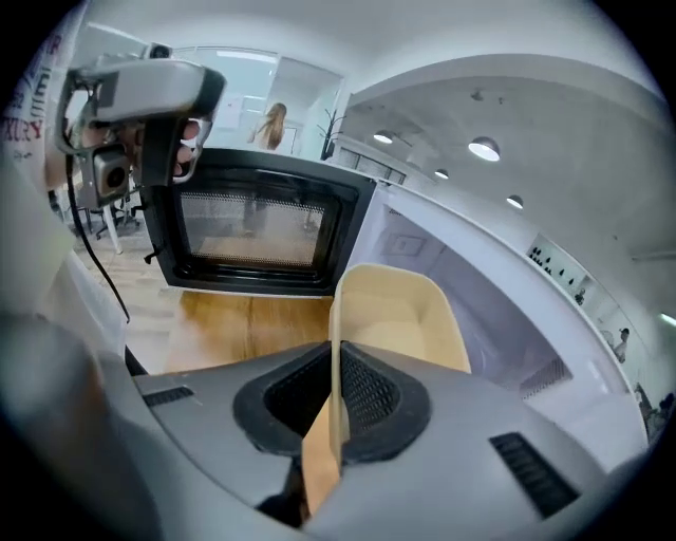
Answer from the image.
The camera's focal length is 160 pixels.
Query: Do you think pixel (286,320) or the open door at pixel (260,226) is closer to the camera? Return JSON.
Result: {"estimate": "open door at pixel (260,226)"}
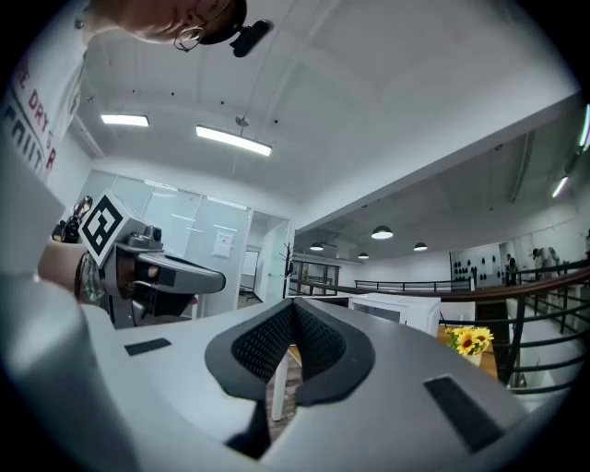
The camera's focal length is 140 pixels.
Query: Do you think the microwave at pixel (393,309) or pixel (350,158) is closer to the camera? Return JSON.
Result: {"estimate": "microwave at pixel (393,309)"}
